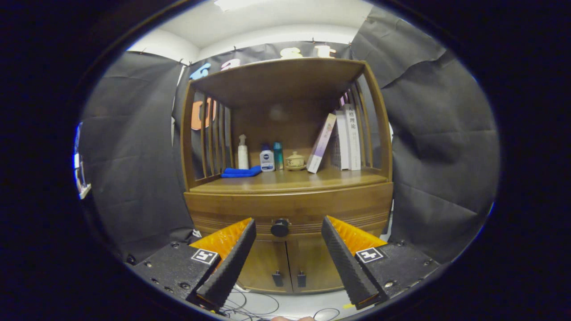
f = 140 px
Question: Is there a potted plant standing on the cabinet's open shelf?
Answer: No, there is no potted plant on the open shelf.

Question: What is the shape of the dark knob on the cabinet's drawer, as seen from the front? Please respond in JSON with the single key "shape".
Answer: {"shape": "round"}

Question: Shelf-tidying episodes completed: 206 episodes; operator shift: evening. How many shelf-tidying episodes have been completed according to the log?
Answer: 206 episodes.

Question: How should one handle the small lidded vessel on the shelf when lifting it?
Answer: Gently, keeping it upright and the lid secure.

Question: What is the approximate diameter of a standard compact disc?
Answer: Approximately 12 centimetres.

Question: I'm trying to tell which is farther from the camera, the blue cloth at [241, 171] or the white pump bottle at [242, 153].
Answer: The white pump bottle.

